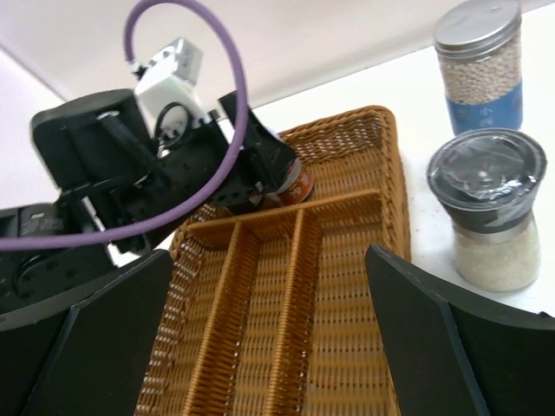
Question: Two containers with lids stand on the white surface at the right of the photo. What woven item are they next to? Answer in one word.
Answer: Basket

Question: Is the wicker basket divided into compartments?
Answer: Yes, it is.

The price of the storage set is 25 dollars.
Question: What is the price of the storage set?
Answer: 25 dollars

Question: How far apart sideways are the gripper tips and the grey-capped jar at (x=488, y=208), and in what direction? In inches, please.
Answer: 4.9 to the right

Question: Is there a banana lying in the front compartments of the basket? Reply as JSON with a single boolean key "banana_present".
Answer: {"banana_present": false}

